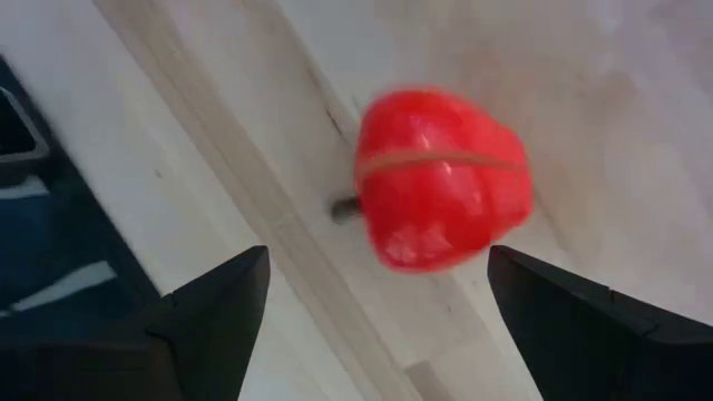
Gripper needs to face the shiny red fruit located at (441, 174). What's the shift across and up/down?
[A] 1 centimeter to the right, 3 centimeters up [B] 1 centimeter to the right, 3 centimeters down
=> A
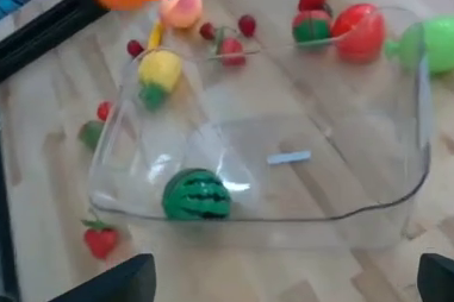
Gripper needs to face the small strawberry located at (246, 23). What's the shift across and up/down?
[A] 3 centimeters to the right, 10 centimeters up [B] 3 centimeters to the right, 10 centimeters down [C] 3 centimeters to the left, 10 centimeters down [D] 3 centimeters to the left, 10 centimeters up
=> D
